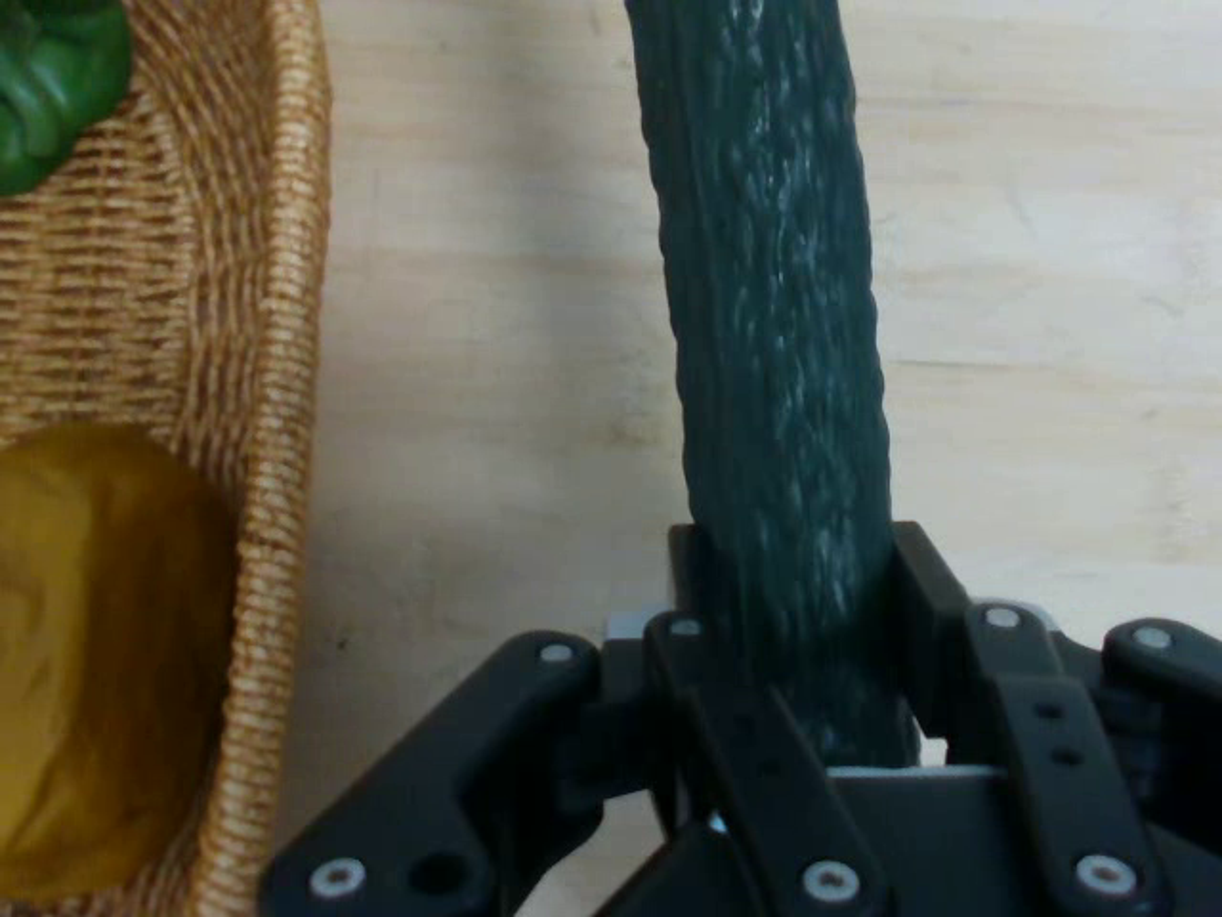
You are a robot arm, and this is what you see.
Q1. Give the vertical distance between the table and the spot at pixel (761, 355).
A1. about 11 centimeters

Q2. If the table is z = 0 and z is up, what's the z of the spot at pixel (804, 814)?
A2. about 17 centimeters

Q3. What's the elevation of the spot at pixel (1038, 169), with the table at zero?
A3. about 0 centimeters

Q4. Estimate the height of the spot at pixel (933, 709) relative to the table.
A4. about 12 centimeters

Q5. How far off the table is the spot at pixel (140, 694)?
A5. about 5 centimeters

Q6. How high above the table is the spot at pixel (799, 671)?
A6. about 11 centimeters

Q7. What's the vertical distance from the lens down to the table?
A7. about 28 centimeters

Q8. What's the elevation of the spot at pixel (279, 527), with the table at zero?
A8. about 8 centimeters

